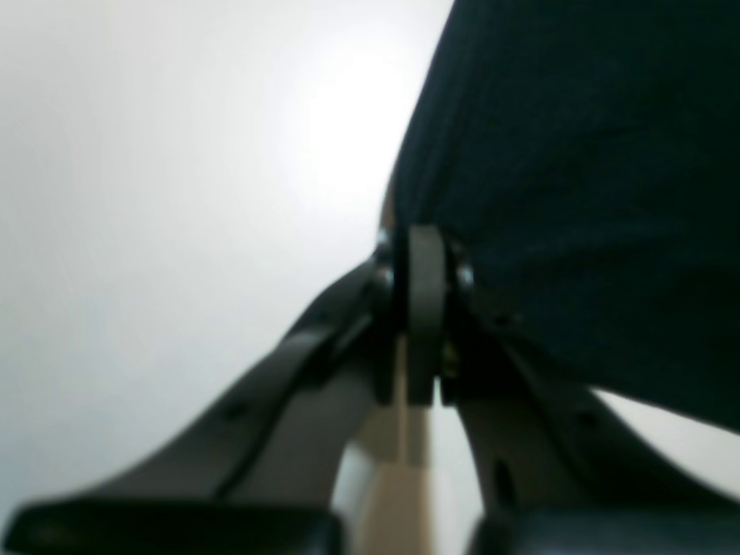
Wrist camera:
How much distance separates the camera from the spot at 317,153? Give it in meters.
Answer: 0.124 m or so.
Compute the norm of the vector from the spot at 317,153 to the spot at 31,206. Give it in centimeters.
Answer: About 7.3 cm apart.
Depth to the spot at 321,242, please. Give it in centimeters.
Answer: Looks like 12.2 cm.
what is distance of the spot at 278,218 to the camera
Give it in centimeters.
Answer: Maybe 12.1 cm.
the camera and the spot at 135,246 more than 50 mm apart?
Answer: yes
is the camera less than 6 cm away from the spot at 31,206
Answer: no
